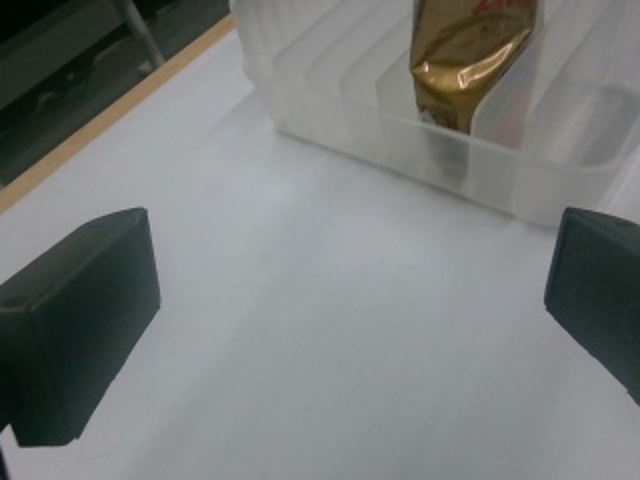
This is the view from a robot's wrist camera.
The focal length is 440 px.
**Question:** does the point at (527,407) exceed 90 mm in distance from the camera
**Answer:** yes

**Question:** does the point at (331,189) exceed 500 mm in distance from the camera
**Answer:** no

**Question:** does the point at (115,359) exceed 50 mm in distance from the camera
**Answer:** yes

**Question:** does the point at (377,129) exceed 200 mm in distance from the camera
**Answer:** yes

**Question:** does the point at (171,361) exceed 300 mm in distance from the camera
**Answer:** no

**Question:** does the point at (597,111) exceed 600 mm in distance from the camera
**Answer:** no

